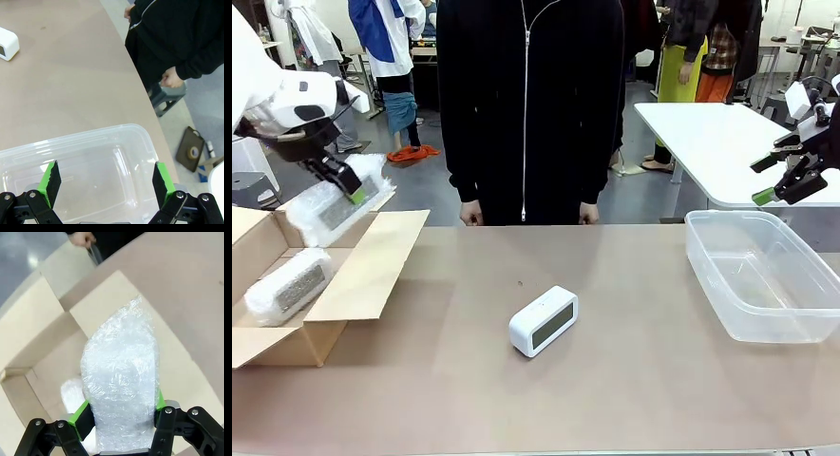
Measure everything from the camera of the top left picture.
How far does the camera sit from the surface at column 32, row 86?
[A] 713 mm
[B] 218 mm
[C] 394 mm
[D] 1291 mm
[C]
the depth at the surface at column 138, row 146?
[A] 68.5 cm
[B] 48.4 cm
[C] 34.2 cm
[C]
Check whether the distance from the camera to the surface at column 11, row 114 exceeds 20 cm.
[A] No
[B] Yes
[B]
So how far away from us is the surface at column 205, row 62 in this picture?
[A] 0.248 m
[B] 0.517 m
[B]
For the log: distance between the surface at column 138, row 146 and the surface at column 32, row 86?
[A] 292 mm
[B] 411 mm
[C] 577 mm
[A]
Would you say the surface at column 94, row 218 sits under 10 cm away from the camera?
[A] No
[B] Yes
[A]
